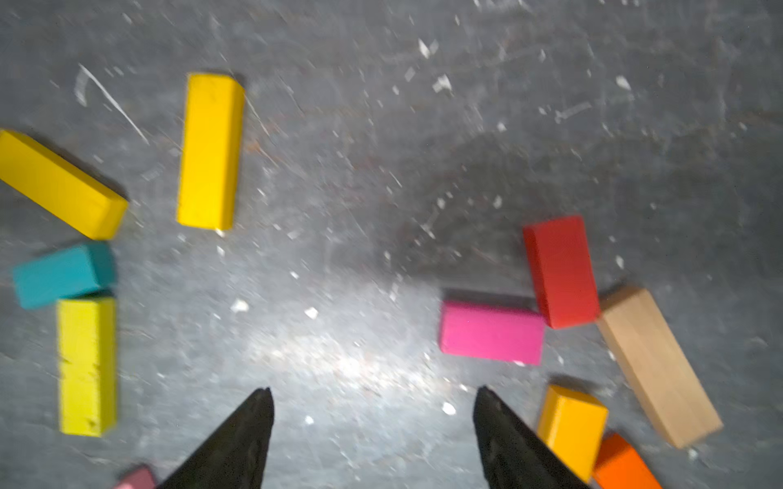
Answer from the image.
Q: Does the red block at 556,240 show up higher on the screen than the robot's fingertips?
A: Yes
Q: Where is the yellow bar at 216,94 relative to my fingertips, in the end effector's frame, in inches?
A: Left: 4.2 in; up: 3.5 in; forward: 5.1 in
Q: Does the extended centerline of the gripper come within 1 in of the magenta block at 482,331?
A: No
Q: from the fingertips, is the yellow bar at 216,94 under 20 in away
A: Yes
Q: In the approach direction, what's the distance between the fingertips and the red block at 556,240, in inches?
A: 3.4 in
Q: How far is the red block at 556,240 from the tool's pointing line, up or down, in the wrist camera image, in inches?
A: Up: 0.6 in
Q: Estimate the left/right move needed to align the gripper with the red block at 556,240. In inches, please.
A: Right: 4.1 in
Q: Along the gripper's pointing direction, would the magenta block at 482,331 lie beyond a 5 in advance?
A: No
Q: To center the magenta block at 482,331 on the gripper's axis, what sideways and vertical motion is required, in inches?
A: Right: 2.4 in; down: 1.3 in
